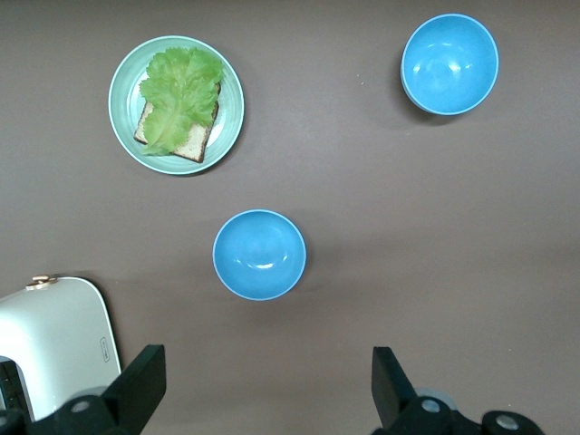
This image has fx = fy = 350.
Pixel (460, 48) lies at roughly 511 millimeters from the camera.
Pixel (156, 119) lies at roughly 506 millimeters from the camera.
Pixel (221, 156) lies at roughly 528 millimeters from the camera.
Pixel (35, 57) lies at roughly 531 millimeters from the camera.
Pixel (497, 282) lies at roughly 564 millimeters from the camera.
